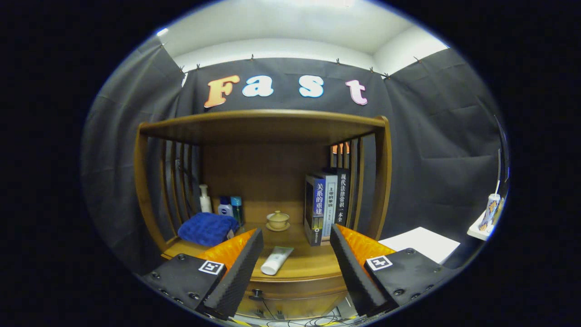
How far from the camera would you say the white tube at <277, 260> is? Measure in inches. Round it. 13 inches
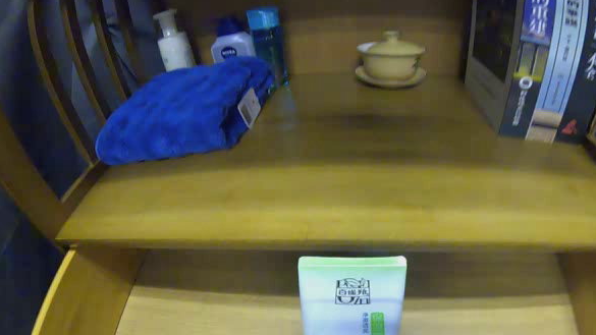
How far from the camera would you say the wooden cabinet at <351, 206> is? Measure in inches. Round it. 10 inches
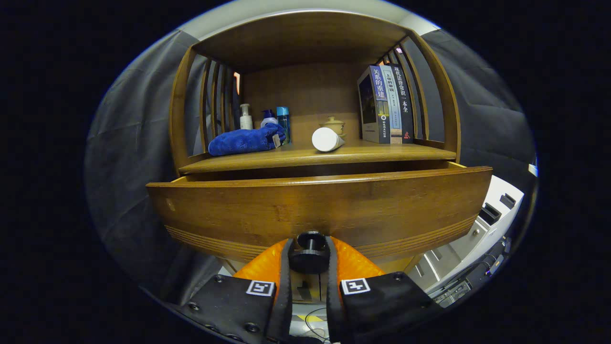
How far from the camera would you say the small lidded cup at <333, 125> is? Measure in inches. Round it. 19 inches
